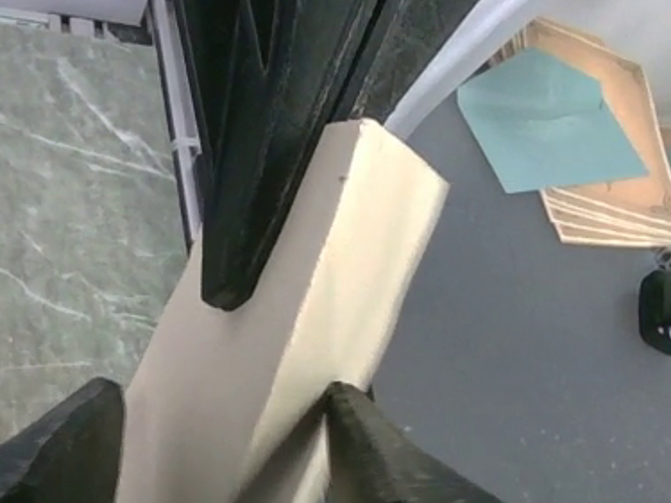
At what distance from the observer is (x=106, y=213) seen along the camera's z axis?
56.6 cm

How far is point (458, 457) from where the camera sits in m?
0.582

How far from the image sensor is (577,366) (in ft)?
2.283

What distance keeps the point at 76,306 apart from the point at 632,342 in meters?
0.511

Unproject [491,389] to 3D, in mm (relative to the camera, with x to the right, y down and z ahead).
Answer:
(124, 112, 634)

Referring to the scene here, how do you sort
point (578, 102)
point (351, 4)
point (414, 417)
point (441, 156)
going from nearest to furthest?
point (351, 4) → point (414, 417) → point (441, 156) → point (578, 102)

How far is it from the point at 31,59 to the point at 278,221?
0.563m

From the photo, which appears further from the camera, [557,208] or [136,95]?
[557,208]

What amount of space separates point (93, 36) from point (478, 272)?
0.402 meters

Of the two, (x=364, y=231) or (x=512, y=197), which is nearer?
(x=364, y=231)

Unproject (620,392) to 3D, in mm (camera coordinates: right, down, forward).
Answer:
(248, 125, 700)

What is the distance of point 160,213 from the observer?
1.926 ft

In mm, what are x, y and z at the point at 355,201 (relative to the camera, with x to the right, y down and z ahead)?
(3, -8, 121)

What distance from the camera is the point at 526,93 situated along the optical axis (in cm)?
87.5

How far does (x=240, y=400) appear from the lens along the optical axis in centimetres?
12.8

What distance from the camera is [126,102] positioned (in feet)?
2.090

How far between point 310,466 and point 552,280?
0.647 metres

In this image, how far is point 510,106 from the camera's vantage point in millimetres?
858

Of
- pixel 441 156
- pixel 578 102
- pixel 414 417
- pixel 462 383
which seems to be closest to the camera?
pixel 414 417

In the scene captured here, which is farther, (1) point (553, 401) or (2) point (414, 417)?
(1) point (553, 401)

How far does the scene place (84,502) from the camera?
112mm

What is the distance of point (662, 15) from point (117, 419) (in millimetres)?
1268

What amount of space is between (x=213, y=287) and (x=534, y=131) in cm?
76.6
